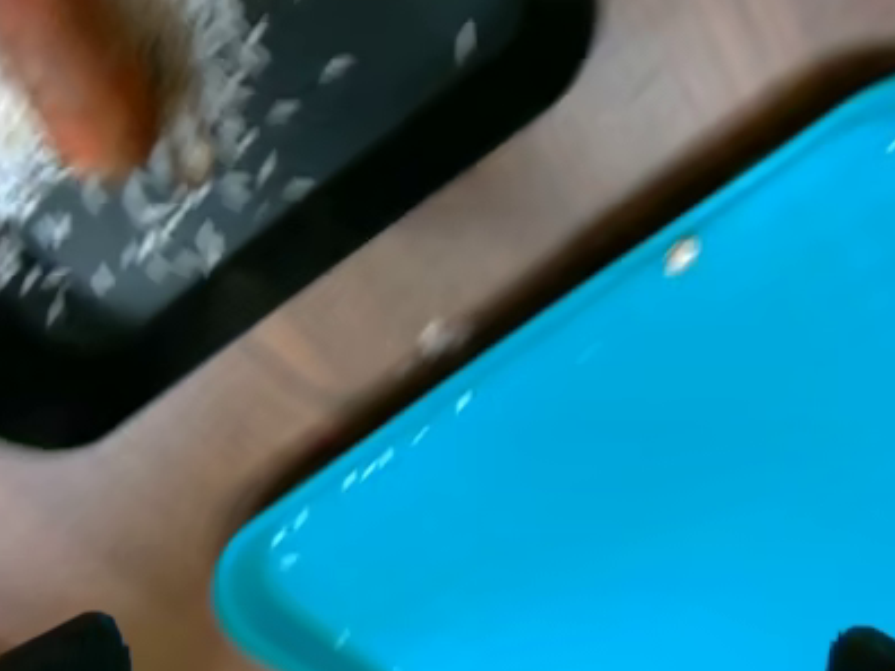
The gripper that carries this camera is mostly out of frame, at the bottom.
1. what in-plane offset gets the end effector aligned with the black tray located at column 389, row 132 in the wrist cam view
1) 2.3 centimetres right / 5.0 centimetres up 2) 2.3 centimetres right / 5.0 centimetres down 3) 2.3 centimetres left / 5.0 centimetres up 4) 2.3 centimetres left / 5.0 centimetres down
3
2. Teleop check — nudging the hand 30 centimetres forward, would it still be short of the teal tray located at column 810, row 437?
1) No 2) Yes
1
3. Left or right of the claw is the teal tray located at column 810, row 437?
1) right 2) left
1
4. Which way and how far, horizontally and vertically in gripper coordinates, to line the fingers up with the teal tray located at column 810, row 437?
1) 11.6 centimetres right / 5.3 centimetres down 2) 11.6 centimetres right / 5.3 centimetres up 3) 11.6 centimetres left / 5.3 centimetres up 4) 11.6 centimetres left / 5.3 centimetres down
1
